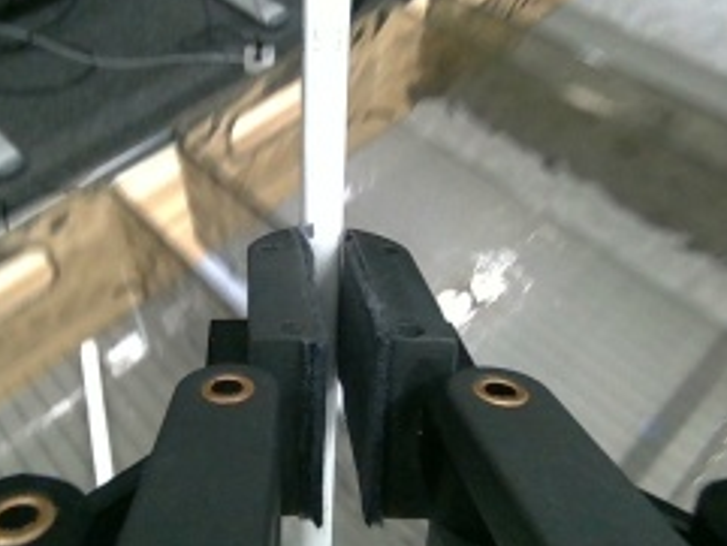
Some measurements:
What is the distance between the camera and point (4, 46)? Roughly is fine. 1.45 m
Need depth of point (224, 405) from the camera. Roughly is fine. 0.07 m
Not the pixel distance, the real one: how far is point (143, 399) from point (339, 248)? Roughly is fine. 0.22 m
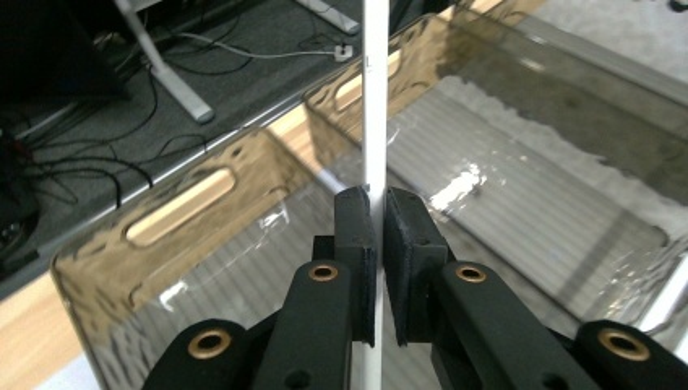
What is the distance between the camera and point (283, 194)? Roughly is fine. 0.31 m
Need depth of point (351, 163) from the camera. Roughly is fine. 0.27 m
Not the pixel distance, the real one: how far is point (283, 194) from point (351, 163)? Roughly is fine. 0.07 m
